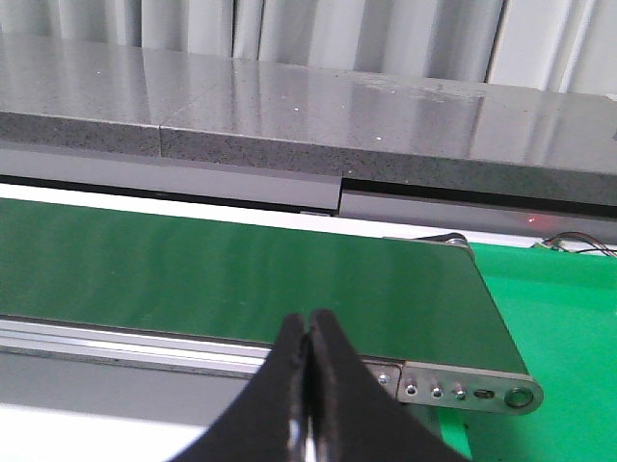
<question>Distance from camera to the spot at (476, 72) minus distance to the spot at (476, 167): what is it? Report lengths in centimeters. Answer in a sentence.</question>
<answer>The spot at (476, 72) is farther by 52.2 centimetres.</answer>
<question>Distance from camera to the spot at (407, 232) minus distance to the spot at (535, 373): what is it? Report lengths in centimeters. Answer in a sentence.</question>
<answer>The spot at (407, 232) is farther by 21.1 centimetres.</answer>
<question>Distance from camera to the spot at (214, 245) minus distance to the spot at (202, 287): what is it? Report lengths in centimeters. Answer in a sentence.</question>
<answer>The spot at (214, 245) is farther by 5.1 centimetres.</answer>
